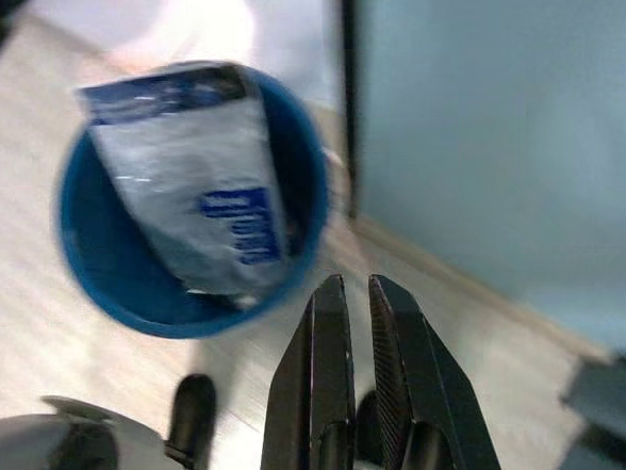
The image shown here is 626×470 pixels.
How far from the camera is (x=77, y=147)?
1.563 ft

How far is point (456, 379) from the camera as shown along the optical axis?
0.074 meters

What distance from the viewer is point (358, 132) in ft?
1.208

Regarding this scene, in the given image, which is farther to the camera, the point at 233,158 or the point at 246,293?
the point at 246,293

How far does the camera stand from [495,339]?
642 millimetres

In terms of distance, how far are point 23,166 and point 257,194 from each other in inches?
20.06

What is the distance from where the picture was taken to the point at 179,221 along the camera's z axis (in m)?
0.547

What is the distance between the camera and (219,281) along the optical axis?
627 mm

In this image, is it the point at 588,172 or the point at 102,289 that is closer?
the point at 588,172

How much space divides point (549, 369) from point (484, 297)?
0.461ft

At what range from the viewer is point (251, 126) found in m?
0.472

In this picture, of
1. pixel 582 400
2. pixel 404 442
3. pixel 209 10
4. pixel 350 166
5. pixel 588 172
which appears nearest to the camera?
pixel 404 442

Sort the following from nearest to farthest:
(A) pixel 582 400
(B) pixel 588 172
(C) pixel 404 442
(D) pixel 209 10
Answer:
(C) pixel 404 442, (B) pixel 588 172, (A) pixel 582 400, (D) pixel 209 10

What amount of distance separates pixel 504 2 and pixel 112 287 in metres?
0.447

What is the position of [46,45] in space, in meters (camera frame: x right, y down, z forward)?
(-0.511, -0.363, 0.837)

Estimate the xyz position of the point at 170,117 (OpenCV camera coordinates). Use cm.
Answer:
(-14.9, -12.3, 45.7)

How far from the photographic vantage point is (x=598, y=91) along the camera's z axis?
19.1 cm

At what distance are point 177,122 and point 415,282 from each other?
0.411 m

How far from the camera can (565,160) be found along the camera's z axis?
9.87 inches

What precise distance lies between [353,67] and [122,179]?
1.086ft

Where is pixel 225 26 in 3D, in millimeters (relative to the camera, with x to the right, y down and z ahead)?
(-162, -385, 798)

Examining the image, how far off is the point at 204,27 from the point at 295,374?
0.858 meters

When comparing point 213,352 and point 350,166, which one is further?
point 213,352
